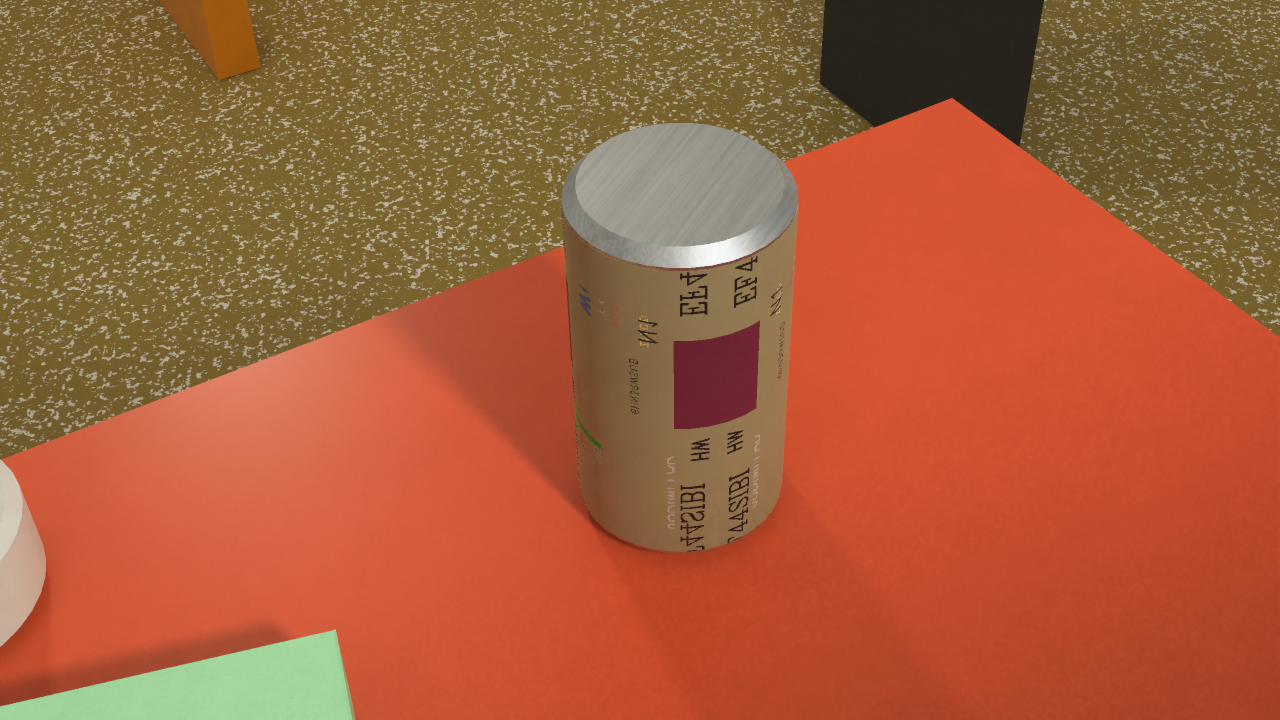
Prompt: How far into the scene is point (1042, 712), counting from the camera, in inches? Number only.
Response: 18.3

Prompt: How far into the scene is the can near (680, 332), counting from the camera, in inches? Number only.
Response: 17.5

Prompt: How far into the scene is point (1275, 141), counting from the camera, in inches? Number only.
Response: 80.2

